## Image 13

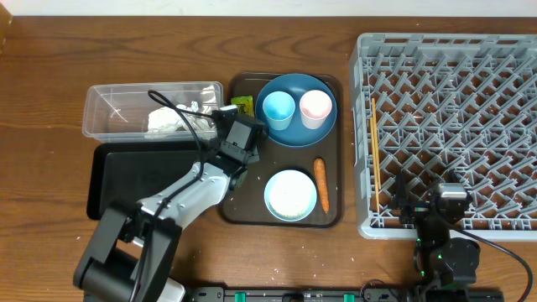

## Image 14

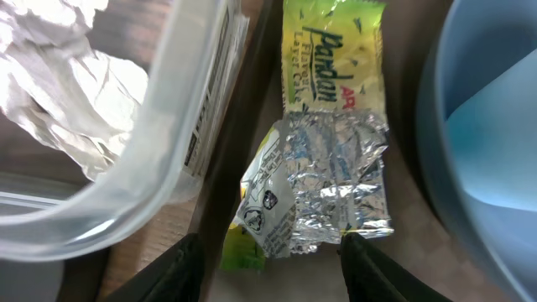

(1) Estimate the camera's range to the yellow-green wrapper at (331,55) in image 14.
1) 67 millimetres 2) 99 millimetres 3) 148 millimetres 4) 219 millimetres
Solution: 3
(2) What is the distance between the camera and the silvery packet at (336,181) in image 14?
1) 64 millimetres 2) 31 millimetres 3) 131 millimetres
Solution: 3
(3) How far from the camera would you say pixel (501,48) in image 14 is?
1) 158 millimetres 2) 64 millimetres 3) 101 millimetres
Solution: 1
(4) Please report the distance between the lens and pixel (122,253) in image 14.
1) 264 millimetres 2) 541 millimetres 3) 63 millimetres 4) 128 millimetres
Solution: 4
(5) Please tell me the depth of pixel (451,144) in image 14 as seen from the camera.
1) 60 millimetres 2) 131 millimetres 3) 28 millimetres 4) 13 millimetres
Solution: 2
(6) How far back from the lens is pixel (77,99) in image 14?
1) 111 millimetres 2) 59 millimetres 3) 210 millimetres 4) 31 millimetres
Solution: 1
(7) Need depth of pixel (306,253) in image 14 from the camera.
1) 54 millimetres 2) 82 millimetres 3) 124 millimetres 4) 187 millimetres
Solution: 3
